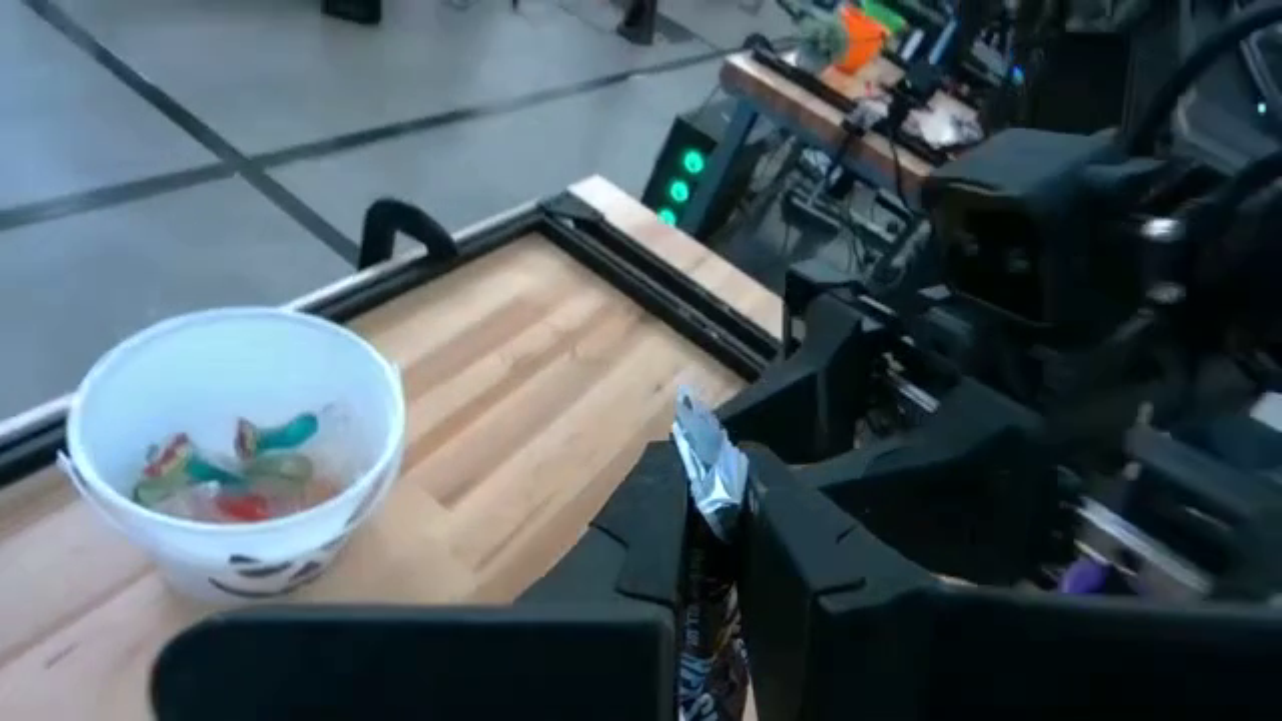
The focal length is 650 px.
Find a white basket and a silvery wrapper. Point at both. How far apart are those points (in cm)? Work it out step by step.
White basket: at (261, 363), depth ≈ 37.8 cm
Silvery wrapper: at (714, 659), depth ≈ 9.6 cm
Difference in the image plane ≈ 24.0 cm
Depth difference = 37.8 − 9.6 = 28.2 cm
Distance = √(difference in the image plane² + depth difference²) = √(24.0² + 28.2²) = 37.0 cm
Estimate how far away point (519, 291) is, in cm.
66.1
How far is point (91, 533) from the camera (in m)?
0.37
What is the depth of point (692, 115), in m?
2.21
